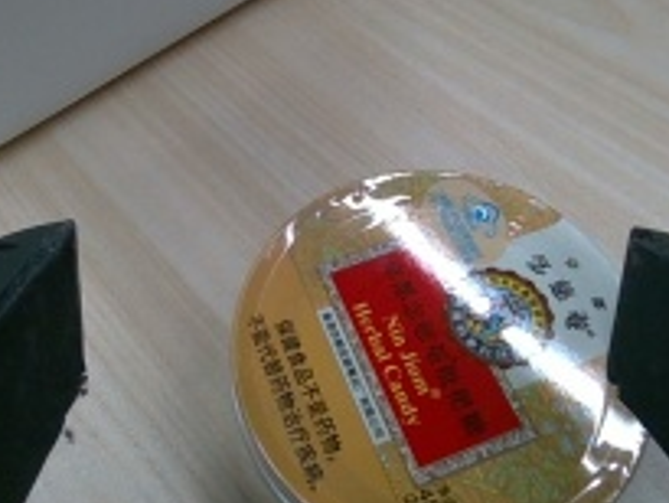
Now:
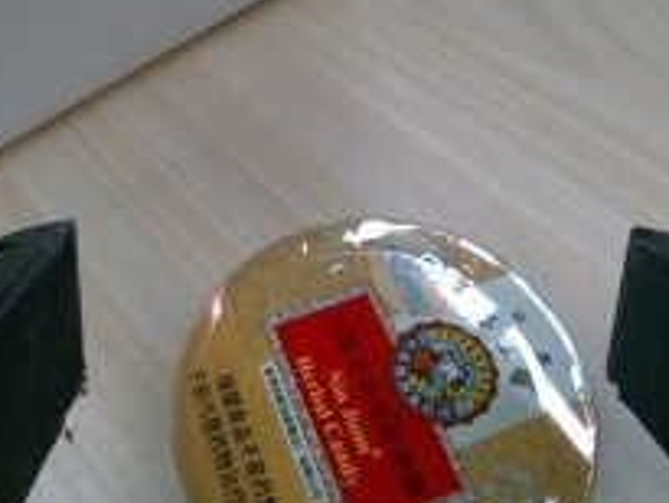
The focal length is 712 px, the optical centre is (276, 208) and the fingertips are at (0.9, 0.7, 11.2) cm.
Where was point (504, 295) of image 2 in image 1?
[557, 243]
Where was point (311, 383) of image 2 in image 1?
[369, 328]
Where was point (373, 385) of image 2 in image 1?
[430, 329]
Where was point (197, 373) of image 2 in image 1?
[256, 319]
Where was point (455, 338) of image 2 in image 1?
[509, 283]
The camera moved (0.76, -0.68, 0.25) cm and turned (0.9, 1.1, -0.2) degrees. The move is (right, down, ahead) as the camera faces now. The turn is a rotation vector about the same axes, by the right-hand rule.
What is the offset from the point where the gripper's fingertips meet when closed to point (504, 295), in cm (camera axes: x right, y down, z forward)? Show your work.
Same point in image 1: (557, 243)
Lens distortion: small
Without the rotation = (557, 243) rotated by (-0.9, -1.1, 0.2) degrees = (541, 255)
Parallax in y = 255 - 295 = -40 px
Pixels from centre = 255 - 208 = 47 px
Depth = (focal length * move down - pixels from centre * move ahead) / parallax = (712 * (-0.68) - 47 * 0.25) / (-40) = (-484.16 - 11.75) / (-40) = -495.91 / (-40) = 12.4 cm
Right of the camera = (x - centre x) * depth / focal length = (504 - 276) * 12.4 / 712 = 4.0 cm
Down from the camera = (y - centre y) * depth / focal length = (295 - 208) * 12.4 / 712 = 1.5 cm
Offset = (right, down, depth) - fingertips = (4.0, 1.5, 12.4) - (0.9, 0.7, 11.2) = (3.1, 0.8, 1.2) cm
If I closed now, would that point be between the fingertips? maybe
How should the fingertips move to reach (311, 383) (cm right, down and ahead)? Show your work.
Same point in image 1: (369, 328)
Lens distortion: small
Without the rotation = (369, 328) rotated by (-0.9, -1.1, 0.2) degrees = (355, 340)
Parallax in x = 355 - 311 = 44 px
Pixels from centre = 355 - 276 = 79 px
Depth = (focal length * move right - pixels from centre * move ahead) / parallax = (712 * 0.76 - 79 * 0.25) / 44 = (541.12 - 19.75) / 44 = 521.37 / 44 = 11.8 cm
Right of the camera = (x - centre x) * depth / focal length = (311 - 276) * 11.8 / 712 = 0.6 cm
Down from the camera = (y - centre y) * depth / focal length = (383 - 208) * 11.8 / 712 = 2.9 cm
Offset = (right, down, depth) - fingertips = (0.6, 2.9, 11.8) - (0.9, 0.7, 11.2) = (-0.3, 2.2, 0.6) cm
If I closed now, would that point be between the fingertips? no
